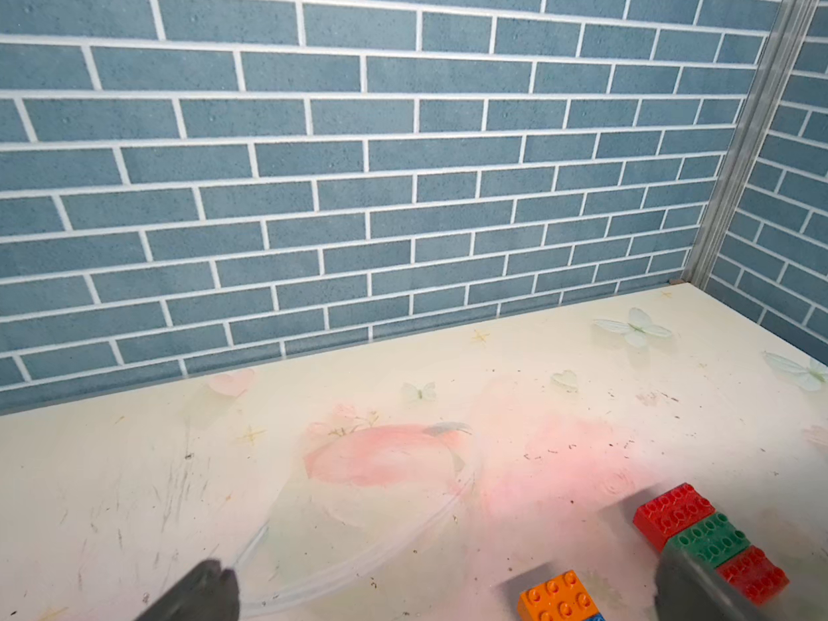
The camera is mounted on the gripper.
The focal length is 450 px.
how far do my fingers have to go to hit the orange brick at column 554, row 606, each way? 7.8 centimetres right / 23.0 centimetres down / 13.1 centimetres forward
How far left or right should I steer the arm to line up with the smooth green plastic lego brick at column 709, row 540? 21.6 centimetres right
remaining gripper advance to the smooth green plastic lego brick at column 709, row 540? 18.3 centimetres
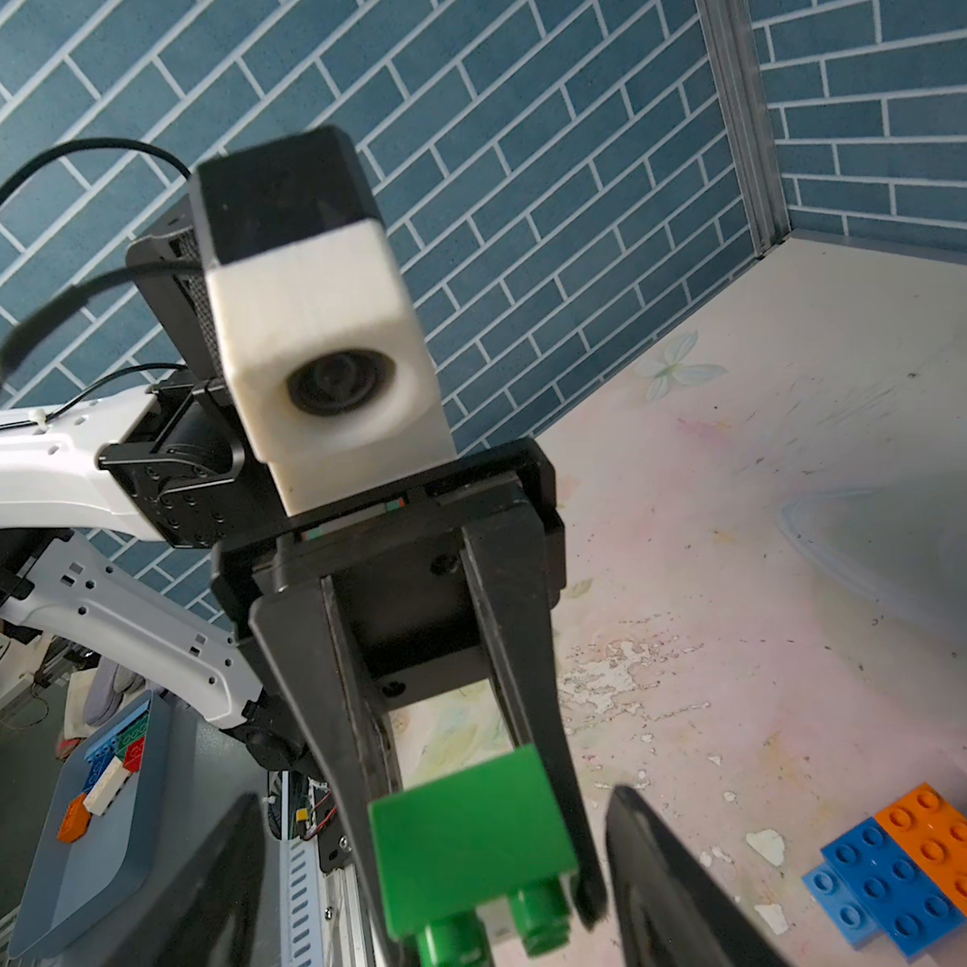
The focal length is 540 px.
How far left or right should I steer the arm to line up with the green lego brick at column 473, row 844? 0.8 centimetres right
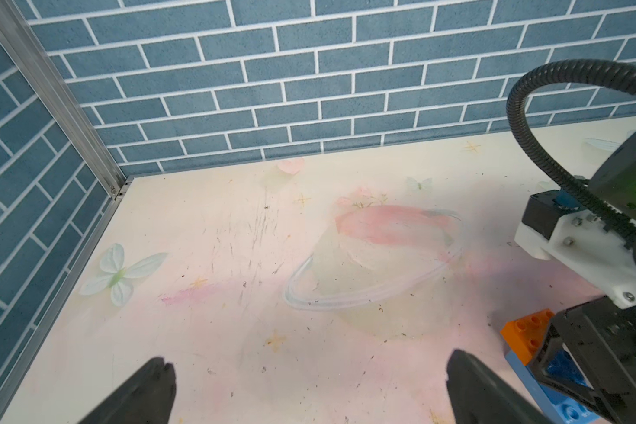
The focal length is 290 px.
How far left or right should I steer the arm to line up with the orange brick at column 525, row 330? 19.9 centimetres right
